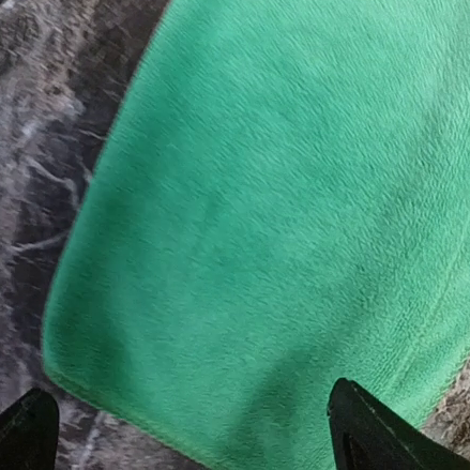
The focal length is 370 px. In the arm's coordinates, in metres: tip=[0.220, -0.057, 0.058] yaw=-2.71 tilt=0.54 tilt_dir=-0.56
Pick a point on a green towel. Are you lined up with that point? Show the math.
Green towel: at (300, 218)
Where the gripper would land: (228, 357)
Gap right in the picture ≈ 0.026 m
Gap up in the picture ≈ 0.053 m
Picture right, in the arm's axes = (cos(yaw), sin(yaw)) = (cos(-2.71), sin(-2.71)) = (-0.908, -0.418)
Picture up, in the arm's axes = (-sin(yaw), cos(yaw)) = (0.418, -0.908)
Move = gap right × picture right + gap up × picture up = 0.026 × (-0.908, -0.418) + 0.053 × (0.418, -0.908) = (-0.001, -0.059) m
Goal = tip + move = (0.220, -0.057) + (-0.001, -0.059) = (0.219, -0.116) m
Length of the move = √((-0.001)² + (-0.059)²) = 0.059 m
Lined up (within 0.02 m)? 0.059 ≥ 0.02, so no
